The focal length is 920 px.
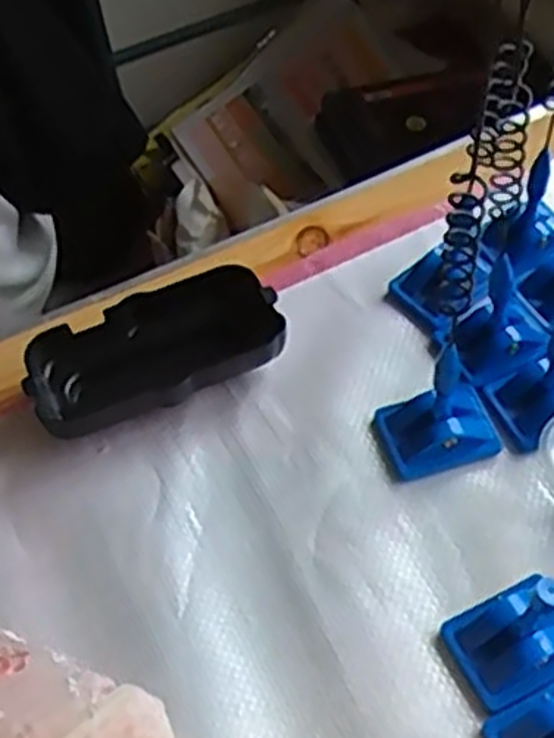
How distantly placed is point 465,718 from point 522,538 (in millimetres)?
73

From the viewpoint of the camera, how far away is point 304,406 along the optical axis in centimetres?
40.2

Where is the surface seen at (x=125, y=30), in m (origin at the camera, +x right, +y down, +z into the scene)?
(-0.190, -0.426, 1.135)

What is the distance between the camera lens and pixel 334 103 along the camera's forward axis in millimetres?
1042

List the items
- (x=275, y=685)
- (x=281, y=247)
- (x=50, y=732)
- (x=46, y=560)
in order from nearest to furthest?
(x=50, y=732)
(x=275, y=685)
(x=46, y=560)
(x=281, y=247)

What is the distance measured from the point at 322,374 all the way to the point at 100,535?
0.12 m

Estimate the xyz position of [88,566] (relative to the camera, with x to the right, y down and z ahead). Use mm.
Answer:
(-74, 78, 365)

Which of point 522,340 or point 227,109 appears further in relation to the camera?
point 227,109

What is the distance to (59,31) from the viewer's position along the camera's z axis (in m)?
0.74

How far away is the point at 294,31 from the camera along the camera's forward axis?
47.37 inches

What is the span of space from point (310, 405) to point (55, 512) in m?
0.12

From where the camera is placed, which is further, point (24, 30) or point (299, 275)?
point (24, 30)

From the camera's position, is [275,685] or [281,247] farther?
[281,247]

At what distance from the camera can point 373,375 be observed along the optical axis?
0.41 meters

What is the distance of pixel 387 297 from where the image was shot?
434mm

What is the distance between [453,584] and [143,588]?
0.12 m

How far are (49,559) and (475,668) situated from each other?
0.17 meters

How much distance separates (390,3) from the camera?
1.25m

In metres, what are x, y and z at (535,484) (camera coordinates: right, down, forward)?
(0.104, 0.046, 0.377)

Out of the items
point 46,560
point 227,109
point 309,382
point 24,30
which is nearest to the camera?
point 46,560

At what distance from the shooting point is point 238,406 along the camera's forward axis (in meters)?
0.40

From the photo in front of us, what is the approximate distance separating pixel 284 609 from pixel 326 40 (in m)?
0.93

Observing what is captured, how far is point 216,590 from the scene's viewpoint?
355mm
